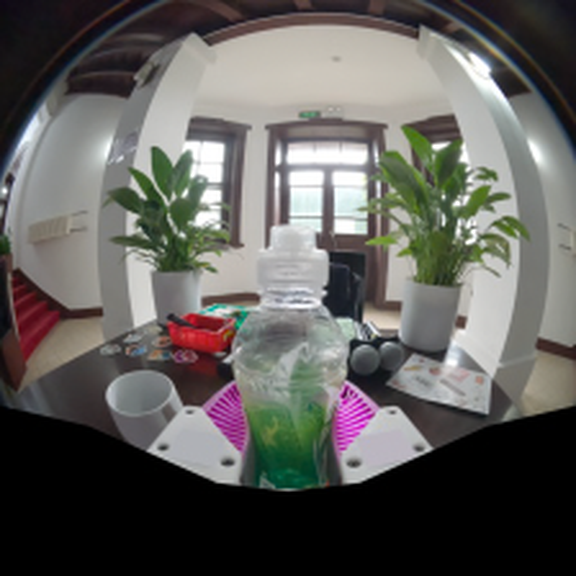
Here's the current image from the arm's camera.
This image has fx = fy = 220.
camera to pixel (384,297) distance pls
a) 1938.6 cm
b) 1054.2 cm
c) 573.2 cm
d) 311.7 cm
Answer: d) 311.7 cm
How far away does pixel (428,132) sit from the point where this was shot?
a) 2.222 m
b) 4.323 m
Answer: a) 2.222 m
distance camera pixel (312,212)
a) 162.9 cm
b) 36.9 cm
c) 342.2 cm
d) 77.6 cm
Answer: c) 342.2 cm
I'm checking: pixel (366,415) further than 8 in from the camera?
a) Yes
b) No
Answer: b) No
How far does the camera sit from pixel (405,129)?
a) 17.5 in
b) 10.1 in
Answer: a) 17.5 in
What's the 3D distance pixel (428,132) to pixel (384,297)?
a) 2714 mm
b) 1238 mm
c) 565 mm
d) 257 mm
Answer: a) 2714 mm
